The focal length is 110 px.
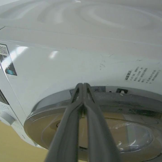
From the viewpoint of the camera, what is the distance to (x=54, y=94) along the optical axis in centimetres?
23.4

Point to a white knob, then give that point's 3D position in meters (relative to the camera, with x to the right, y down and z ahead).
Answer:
[4,118], at (-0.248, 0.121, 0.356)

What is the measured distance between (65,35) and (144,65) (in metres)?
0.136

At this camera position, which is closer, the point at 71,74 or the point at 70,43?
the point at 70,43

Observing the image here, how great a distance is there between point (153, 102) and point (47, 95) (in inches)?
8.09

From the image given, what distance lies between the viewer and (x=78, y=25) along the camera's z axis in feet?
0.759

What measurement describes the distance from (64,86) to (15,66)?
95mm

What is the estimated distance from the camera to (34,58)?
17.9 centimetres

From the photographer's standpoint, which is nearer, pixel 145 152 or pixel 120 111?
pixel 120 111

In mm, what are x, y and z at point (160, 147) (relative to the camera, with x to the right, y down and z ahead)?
(236, 198, 319)

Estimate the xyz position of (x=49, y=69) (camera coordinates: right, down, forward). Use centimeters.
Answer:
(-5.5, -2.0, 19.3)

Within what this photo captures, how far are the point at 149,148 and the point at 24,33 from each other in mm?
471

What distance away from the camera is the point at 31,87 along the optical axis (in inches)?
9.18

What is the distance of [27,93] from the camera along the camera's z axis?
25.1 cm

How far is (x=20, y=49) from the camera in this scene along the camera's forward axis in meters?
0.170

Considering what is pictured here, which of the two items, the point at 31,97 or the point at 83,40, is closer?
the point at 83,40

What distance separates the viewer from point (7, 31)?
0.611 feet

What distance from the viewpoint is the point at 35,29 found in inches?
7.86
